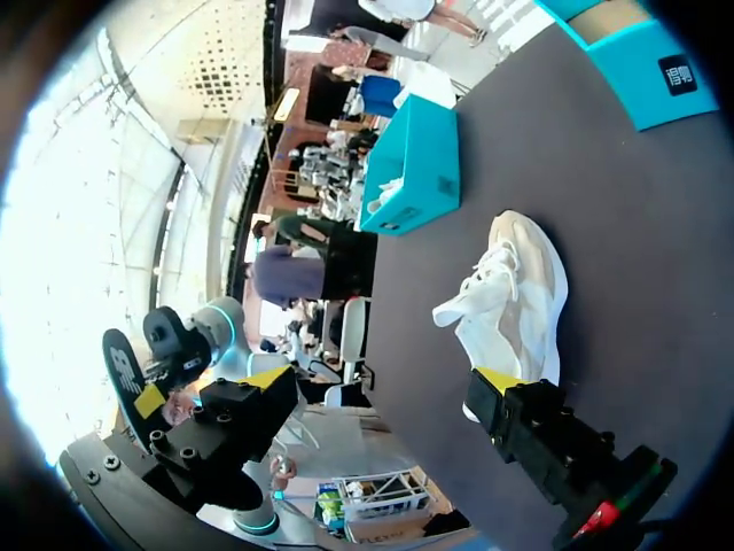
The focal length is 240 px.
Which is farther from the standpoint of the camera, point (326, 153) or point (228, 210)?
point (228, 210)

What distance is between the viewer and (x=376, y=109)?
2.60 meters

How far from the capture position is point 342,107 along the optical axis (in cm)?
488.1

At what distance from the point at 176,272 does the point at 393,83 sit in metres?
6.35

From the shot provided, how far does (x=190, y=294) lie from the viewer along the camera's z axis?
5014 millimetres

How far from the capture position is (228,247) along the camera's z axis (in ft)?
19.65

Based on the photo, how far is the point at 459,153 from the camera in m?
0.51

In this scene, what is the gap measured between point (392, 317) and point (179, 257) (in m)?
6.53

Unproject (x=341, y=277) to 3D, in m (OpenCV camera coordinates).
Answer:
(-0.352, -0.045, 2.032)

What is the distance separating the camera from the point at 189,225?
15.296ft

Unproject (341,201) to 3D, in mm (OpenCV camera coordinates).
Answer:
(-897, -1752, 4970)

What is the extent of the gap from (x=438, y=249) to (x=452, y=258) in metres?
0.07

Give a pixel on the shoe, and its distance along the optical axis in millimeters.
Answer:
(510, 286), 239 millimeters

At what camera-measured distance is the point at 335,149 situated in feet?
13.64

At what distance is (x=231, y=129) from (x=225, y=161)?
94.6 cm

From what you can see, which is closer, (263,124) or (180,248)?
(180,248)

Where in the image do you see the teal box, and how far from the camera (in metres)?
(413, 167), 0.460 metres

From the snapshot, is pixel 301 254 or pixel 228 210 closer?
pixel 301 254

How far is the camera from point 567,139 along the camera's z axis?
0.23m
